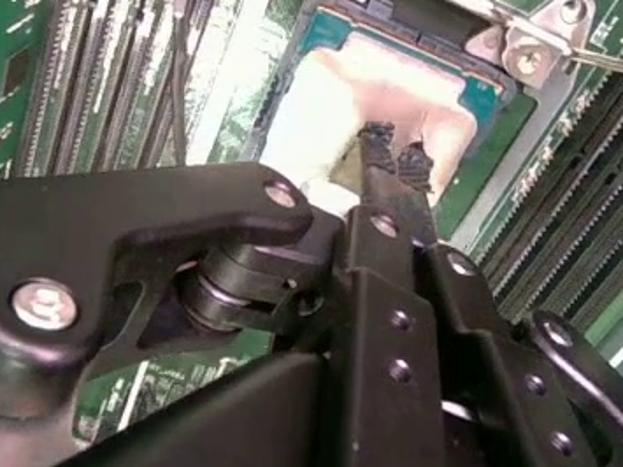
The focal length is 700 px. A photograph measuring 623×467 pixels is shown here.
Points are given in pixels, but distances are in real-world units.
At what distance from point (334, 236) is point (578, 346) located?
4.5 centimetres

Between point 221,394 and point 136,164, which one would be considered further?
point 136,164

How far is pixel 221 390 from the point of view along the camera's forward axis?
77mm

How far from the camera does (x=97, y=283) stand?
0.08 m

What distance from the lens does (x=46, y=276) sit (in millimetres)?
73

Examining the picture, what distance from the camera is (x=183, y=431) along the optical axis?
0.224ft

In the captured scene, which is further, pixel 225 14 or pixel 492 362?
pixel 225 14

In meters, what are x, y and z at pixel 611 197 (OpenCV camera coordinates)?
(0.075, -0.009, 0.172)

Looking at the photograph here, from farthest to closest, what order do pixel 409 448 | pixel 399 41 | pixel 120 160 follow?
pixel 120 160 > pixel 399 41 > pixel 409 448

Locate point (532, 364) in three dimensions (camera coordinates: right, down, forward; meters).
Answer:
(0.031, 0.019, 0.099)

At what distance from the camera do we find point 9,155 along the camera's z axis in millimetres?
166

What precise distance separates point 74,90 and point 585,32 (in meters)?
0.12

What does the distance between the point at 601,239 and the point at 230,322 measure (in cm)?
11.1

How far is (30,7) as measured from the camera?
141mm

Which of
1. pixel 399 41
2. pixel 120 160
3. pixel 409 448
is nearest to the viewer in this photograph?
pixel 409 448

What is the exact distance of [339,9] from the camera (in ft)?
0.48

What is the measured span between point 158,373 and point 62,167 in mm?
76

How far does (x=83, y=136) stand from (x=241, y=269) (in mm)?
82

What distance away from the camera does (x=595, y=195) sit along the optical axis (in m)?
0.17

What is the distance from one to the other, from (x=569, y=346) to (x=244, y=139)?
9.0 centimetres

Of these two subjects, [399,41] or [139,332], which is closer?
[139,332]

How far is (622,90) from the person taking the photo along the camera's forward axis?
0.515 feet

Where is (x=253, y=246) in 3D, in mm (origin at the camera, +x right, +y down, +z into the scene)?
(-9, 2, 106)
